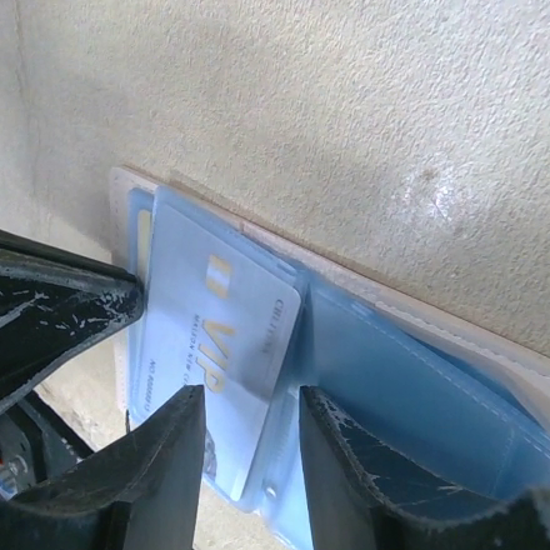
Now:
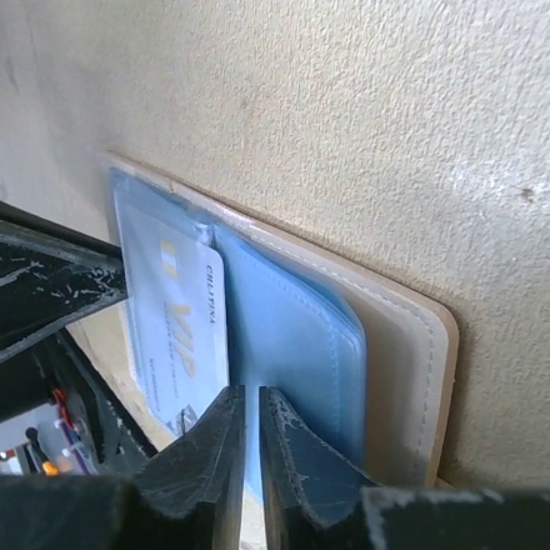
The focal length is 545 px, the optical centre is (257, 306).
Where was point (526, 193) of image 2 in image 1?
out of view
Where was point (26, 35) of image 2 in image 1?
[9, 23]
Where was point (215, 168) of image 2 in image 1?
[346, 228]
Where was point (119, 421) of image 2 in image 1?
[78, 459]
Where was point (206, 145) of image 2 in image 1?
[337, 203]
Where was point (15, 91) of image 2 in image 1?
out of view
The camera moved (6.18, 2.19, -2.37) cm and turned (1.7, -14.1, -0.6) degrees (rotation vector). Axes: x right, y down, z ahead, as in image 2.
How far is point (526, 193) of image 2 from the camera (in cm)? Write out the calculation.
In image 1: out of view, so can't triangulate
Estimated depth ≈ 7.5 cm
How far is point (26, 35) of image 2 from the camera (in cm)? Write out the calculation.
In image 1: (9, 23)
Lens distortion: small
Corrected for the turn = (9, 23) rotated by (-1.7, 14.1, 0.6) degrees = (162, 61)
Shift in x = 162 − 26 = 136 px
Pixels from centre = 162 − 257 = -95 px
Depth = (focal length × move right − pixels from centre × move ahead) / shift = (545 × 6.18 − (-95) × (-2.37)) / 136 = (3368.1 − 225.15) / 136 = 3142.95 / 136 = 23.1 cm
